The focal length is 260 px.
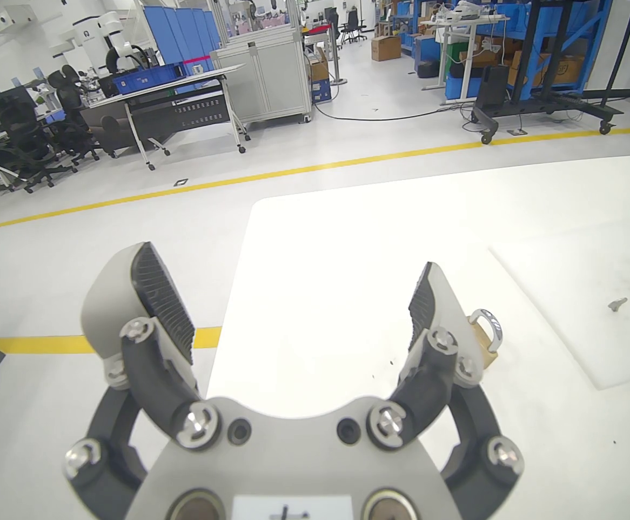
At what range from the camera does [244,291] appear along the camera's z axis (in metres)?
0.371

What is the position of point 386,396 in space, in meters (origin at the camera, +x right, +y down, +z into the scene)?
(0.071, 0.136, 0.261)

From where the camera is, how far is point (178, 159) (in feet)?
8.902

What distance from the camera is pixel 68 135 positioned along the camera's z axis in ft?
10.579

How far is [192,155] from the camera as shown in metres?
2.738

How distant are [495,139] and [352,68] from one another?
12.830 ft

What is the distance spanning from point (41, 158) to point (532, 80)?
5.586 m

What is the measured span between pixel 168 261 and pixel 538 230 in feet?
5.581

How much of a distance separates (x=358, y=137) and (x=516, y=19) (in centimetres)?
173.5

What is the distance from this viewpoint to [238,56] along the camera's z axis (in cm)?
251.7

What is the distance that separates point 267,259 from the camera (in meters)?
0.407

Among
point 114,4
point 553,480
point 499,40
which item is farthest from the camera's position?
point 114,4

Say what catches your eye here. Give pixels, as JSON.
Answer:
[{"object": "key", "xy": [617, 303]}]

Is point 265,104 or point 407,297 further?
point 265,104

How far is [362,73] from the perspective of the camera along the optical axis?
4328 millimetres

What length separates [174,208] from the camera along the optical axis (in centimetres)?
197.8

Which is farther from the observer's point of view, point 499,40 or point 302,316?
point 499,40

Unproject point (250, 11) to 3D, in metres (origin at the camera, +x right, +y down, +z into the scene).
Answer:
(-0.661, -2.567, 2.449)
